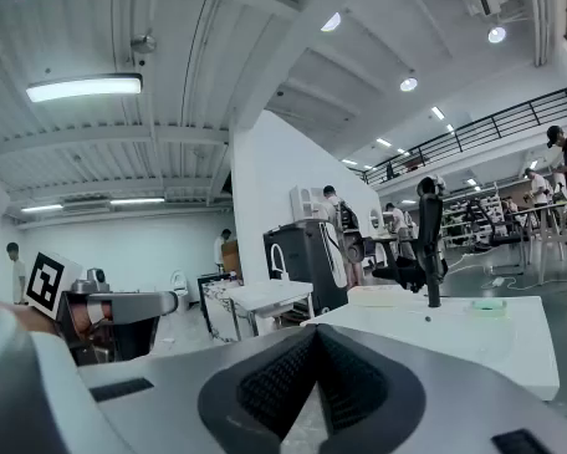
> Which is nearer in depth, pixel (x=328, y=98) or pixel (x=352, y=309)? Tell me briefly.
The closer one is pixel (x=352, y=309).
> Check whether pixel (x=220, y=126) lies at a greater depth than pixel (x=451, y=76). Yes or no?
No
> Estimate depth: pixel (x=445, y=162). In m, please. Tell me briefly.
Pixel (x=445, y=162) sits about 4.20 m away.
> Is pixel (x=322, y=115) more distant from the camera than 16 m? Yes or no?
No
